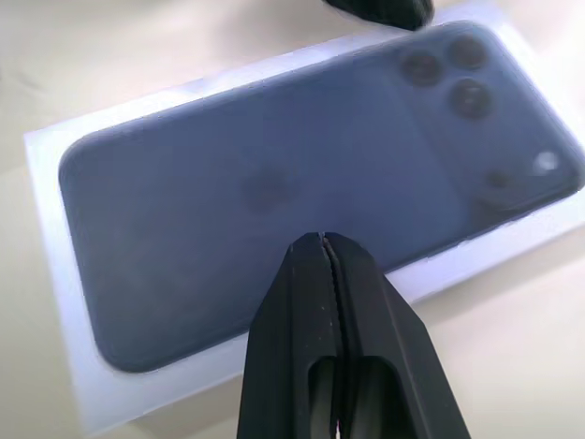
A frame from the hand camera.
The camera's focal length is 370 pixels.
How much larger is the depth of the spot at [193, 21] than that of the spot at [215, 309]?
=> Approximately 7.5 centimeters
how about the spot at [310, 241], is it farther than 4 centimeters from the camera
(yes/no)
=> Yes
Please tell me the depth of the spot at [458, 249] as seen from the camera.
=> Approximately 10.1 centimeters
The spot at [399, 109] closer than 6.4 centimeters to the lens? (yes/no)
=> No
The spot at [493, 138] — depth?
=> Approximately 11.4 centimeters
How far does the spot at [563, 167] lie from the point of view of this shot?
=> Approximately 11.3 centimeters
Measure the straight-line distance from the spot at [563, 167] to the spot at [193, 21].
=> Approximately 15.7 centimeters
